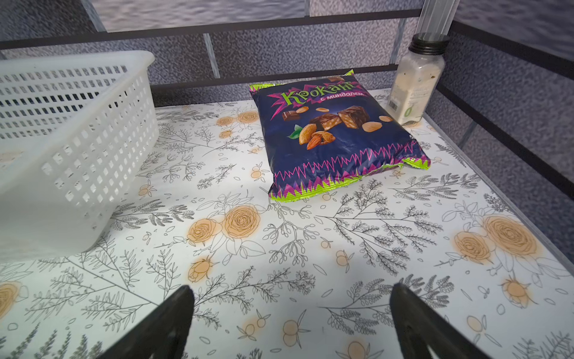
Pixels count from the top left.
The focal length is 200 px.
- Given the gripper's current pointing direction, how far ahead of the fingertips is the jar at (416, 83)? I need it in cm. A rough figure will do. Write numbers in words.
- twenty-four centimetres
- sideways offset the jar at (416, 83) vs gripper
I need it in cm. A rough figure will do. Write numbers in words.
- seventeen centimetres right
- wrist view, fingers at the jar at (416, 83), up or down?
- up
